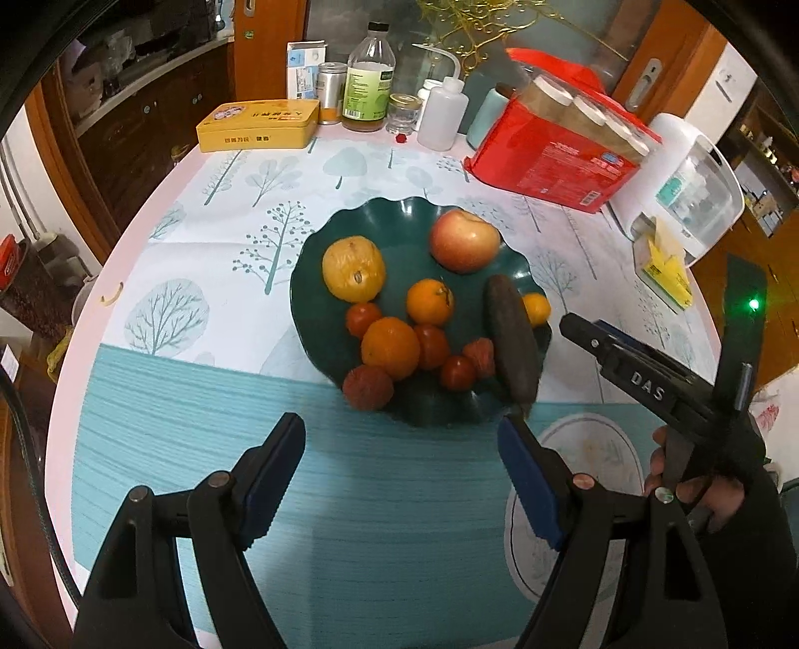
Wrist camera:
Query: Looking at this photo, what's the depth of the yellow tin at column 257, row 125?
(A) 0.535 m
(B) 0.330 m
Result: B
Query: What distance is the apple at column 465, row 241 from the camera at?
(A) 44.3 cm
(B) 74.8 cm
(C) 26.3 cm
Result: C
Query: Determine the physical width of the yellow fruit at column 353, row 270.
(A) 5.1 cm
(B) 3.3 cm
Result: A
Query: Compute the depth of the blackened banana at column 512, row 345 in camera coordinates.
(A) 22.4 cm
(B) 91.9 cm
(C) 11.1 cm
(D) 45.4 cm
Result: A
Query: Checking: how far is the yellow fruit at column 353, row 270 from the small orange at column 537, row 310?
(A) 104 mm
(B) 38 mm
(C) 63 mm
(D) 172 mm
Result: D
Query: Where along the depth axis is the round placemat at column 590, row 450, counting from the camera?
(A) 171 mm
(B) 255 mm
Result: B
